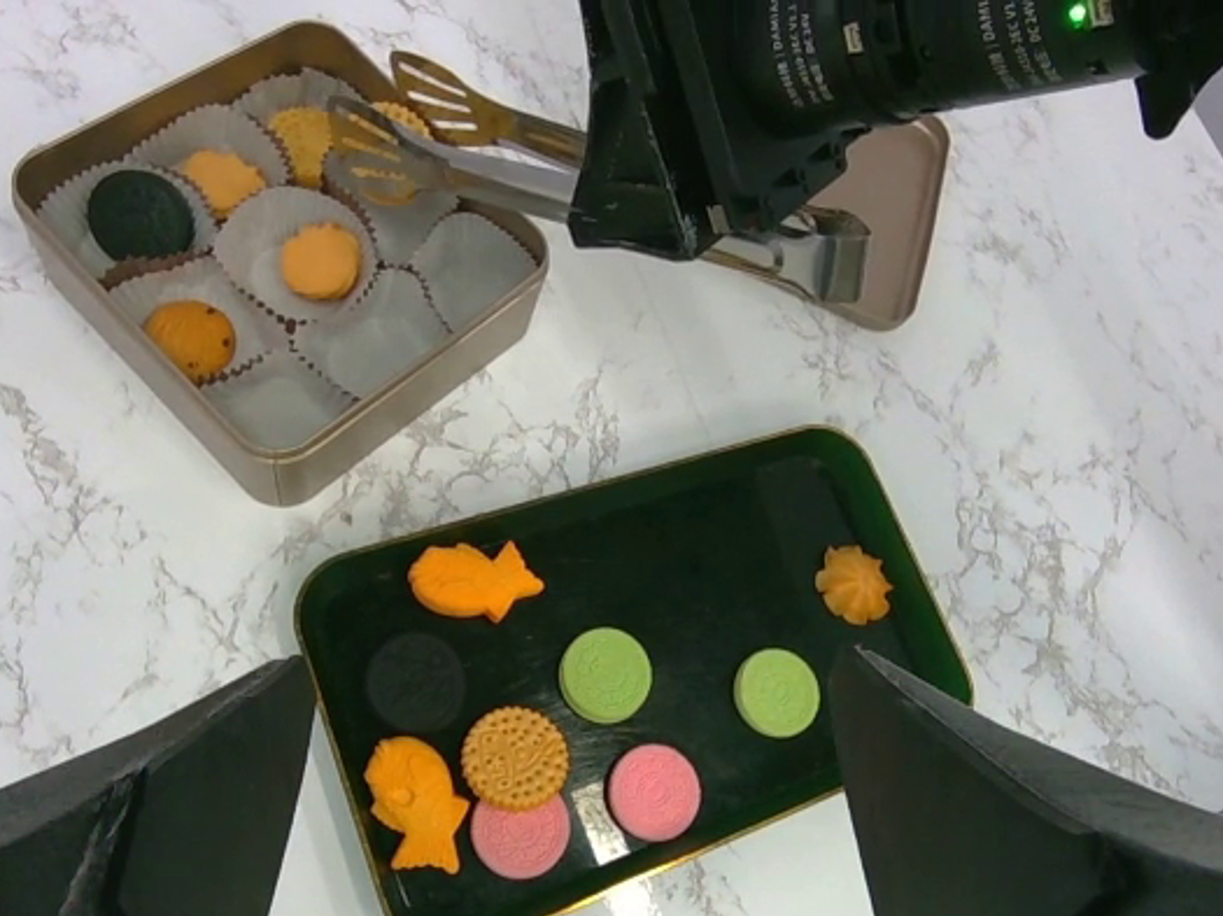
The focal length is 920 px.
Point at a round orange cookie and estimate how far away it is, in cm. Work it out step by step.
Position in the image: (322, 255)
Endpoints: (283, 262), (359, 262)
Apparent size = 359 - 283 = 76 px
Actual size ≈ 3.9 cm
Depth = focal length * actual size / apparent size = 920 * 3.9 / 76 = 47.2 cm
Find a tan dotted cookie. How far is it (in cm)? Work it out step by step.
Position in the image: (513, 758)
Endpoints: (462, 758), (567, 758)
Apparent size = 567 - 462 = 105 px
Actual size ≈ 4.7 cm
Depth = focal length * actual size / apparent size = 920 * 4.7 / 105 = 41.2 cm
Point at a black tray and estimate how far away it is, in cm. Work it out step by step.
Position in the image: (695, 553)
Endpoints: (550, 499), (701, 850)
Apparent size = sqrt((701 - 550)^2 + (850 - 499)^2) = 382 px
Actual size ≈ 18.2 cm
Depth = focal length * actual size / apparent size = 920 * 18.2 / 382 = 43.8 cm
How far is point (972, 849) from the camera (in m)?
0.095
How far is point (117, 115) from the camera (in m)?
0.422
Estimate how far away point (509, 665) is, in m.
0.434
